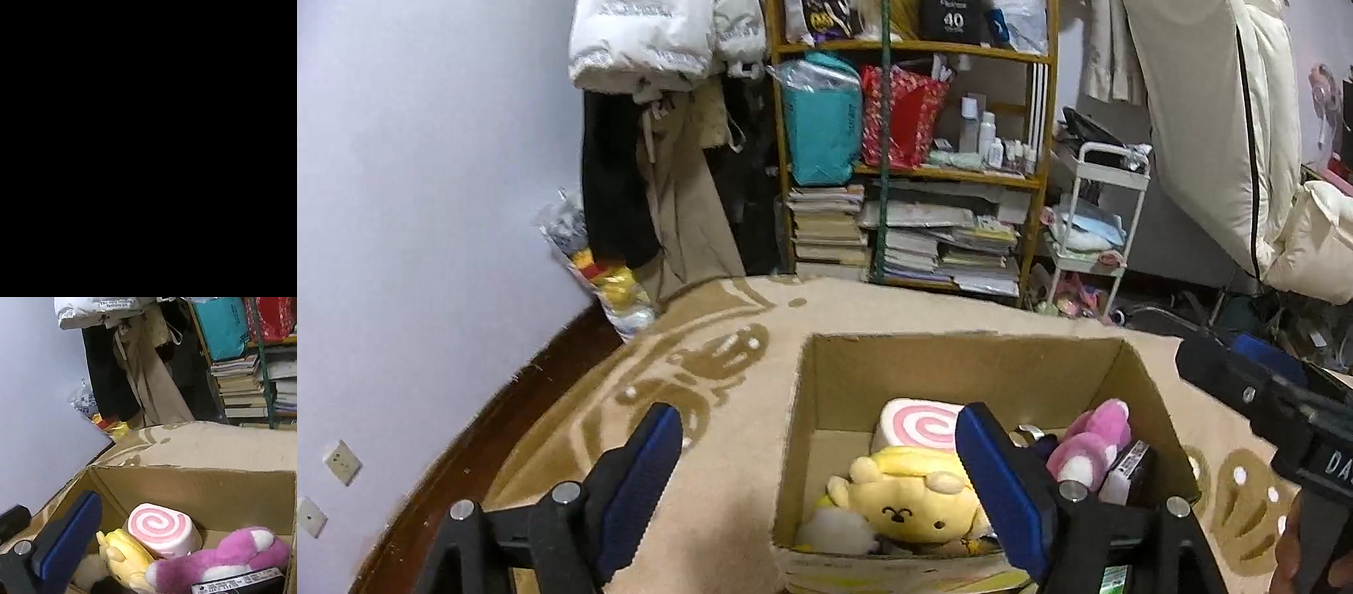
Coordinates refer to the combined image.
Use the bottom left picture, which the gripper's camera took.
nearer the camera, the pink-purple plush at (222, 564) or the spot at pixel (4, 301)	pink-purple plush at (222, 564)
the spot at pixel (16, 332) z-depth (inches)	40.9
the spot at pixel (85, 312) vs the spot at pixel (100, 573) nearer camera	spot at pixel (100, 573)
